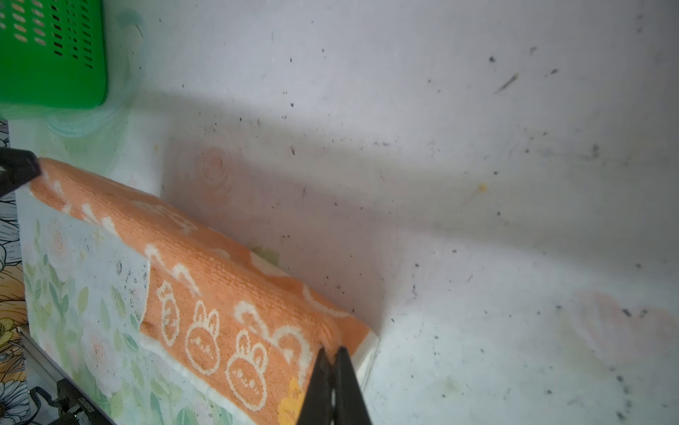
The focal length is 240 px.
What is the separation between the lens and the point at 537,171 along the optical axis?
12.0 centimetres

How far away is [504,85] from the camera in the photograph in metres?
0.122

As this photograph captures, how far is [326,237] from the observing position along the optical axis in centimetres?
17.5

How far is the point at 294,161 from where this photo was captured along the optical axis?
18.0cm

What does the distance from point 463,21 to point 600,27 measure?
0.057 metres

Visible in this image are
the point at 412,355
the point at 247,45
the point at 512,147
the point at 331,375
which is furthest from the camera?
the point at 247,45

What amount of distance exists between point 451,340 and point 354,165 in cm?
11.9

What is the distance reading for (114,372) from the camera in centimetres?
35.0

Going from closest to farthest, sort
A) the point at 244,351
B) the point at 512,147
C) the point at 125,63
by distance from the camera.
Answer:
the point at 512,147 < the point at 244,351 < the point at 125,63

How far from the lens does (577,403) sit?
12.3 cm

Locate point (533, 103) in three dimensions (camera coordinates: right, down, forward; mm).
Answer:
(99, -56, 118)

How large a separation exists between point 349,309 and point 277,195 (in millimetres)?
98

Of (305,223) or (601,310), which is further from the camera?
(305,223)

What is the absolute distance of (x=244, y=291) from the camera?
0.110 m

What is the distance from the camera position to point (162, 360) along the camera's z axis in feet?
0.946

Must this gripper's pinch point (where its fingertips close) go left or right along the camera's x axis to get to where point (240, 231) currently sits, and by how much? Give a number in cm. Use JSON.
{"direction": "left", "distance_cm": 8.1}

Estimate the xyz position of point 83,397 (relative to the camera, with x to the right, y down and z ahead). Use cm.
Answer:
(-42.7, 27.4, 40.5)

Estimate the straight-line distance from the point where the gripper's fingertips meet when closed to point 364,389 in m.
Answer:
0.104

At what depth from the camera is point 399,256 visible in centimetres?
15.4

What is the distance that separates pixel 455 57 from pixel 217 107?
185mm

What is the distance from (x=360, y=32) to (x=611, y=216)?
0.161 metres

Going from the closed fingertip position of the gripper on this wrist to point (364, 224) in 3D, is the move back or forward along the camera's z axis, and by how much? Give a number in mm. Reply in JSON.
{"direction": "forward", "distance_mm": 67}

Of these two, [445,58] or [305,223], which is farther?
[305,223]

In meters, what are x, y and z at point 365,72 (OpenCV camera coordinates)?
(0.020, -0.090, 0.151)

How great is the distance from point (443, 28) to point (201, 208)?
0.751 feet

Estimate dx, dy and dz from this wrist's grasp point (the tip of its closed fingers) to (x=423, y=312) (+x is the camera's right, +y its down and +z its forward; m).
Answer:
(0.058, 0.001, 0.057)

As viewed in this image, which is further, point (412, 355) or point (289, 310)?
point (412, 355)
